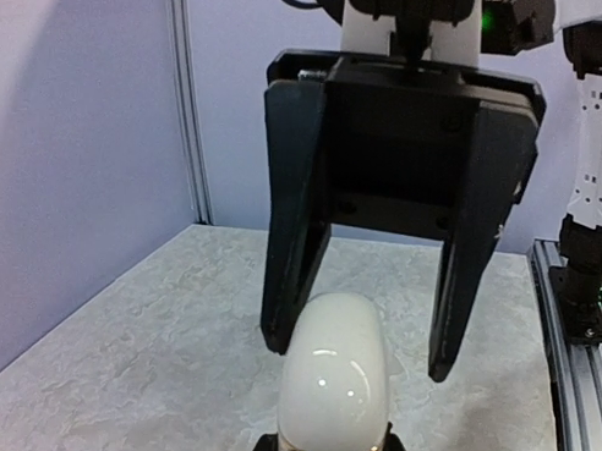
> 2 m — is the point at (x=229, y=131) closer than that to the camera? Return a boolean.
True
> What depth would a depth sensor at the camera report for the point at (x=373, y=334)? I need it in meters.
0.085 m
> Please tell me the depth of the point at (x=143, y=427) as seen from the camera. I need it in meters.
0.398 m
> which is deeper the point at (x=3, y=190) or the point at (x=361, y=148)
The point at (x=3, y=190)
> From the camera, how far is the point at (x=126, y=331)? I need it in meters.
0.563 m
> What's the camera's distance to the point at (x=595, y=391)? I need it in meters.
0.367 m
